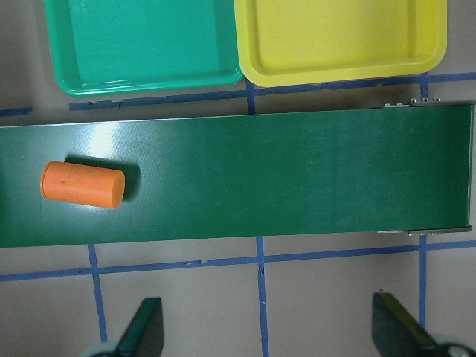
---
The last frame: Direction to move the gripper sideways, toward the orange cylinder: left.
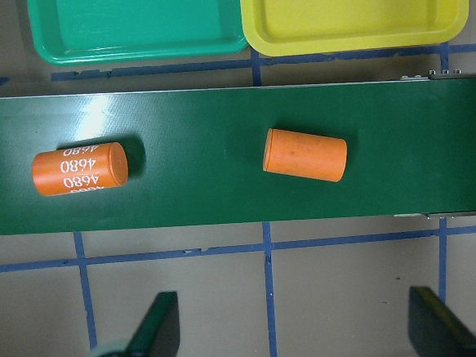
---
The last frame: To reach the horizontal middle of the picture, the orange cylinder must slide right.
